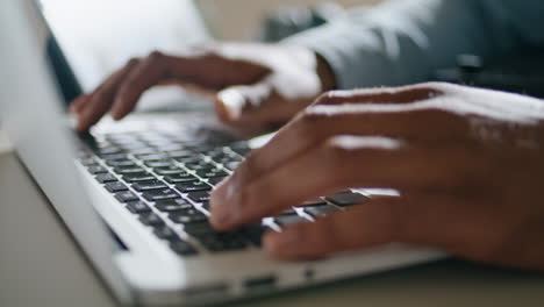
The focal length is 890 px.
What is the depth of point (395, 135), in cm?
44.1
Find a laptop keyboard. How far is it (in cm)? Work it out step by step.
Pixel: (186, 190)
Edges: (79, 159), (360, 201)
Span in pixels = sqrt((360 - 79)^2 + (201 - 159)^2) = 284 px
Actual span ≈ 16.7 cm
Distance from the camera = focal length * actual span / span in pixels = 890 * 16.7 / 284 = 52.3 cm
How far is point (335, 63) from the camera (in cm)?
74.5
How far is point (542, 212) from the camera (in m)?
0.42
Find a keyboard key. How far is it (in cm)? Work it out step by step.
Pixel: (222, 243)
Edges: (199, 241), (247, 244)
Span in pixels = sqrt((247 - 199)^2 + (244 - 241)^2) = 48 px
Actual span ≈ 2.3 cm
Distance from the camera = focal length * actual span / span in pixels = 890 * 2.3 / 48 = 42.6 cm
